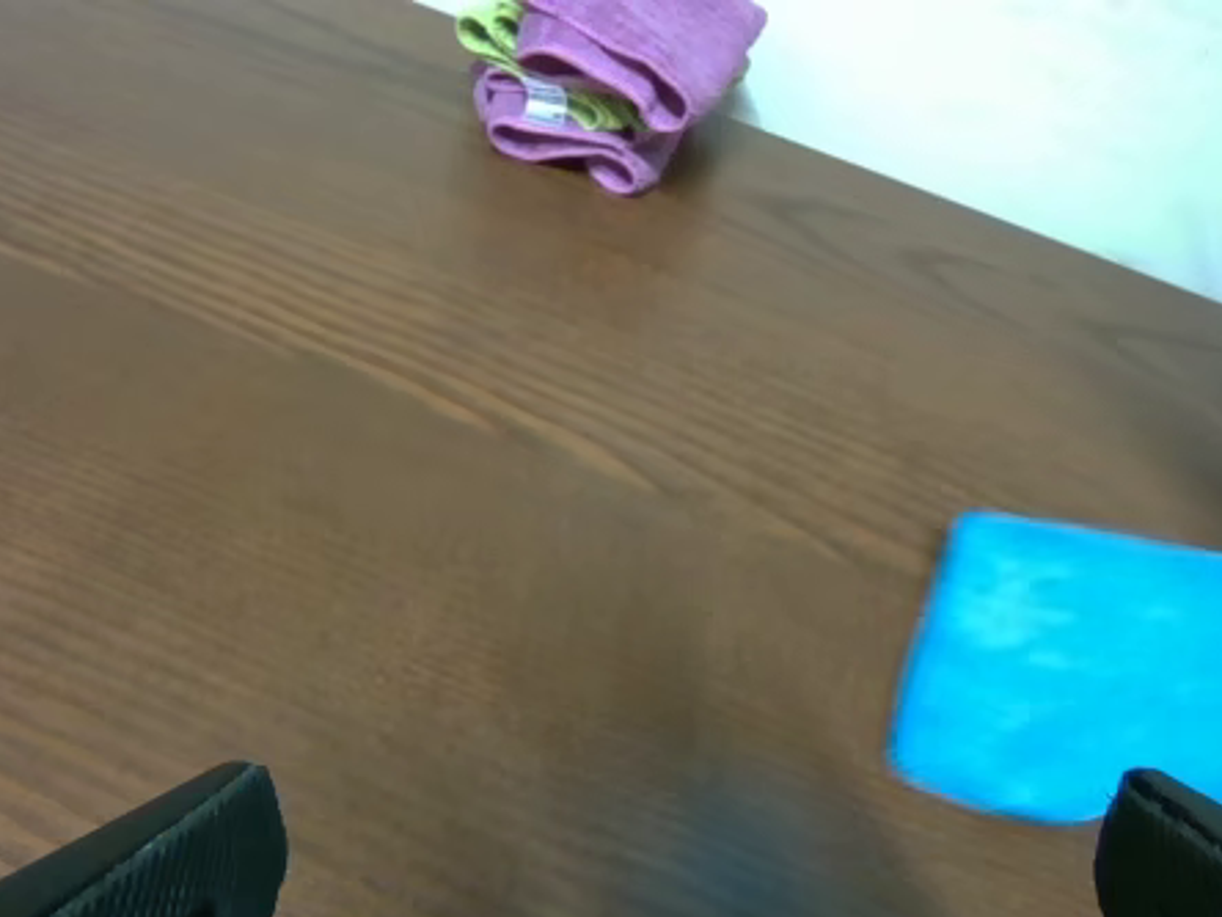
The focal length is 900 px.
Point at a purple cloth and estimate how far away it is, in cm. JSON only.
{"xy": [626, 161], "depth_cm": 45.8}
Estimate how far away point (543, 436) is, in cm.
32.9
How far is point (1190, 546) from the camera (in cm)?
39.1
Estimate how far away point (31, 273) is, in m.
0.318
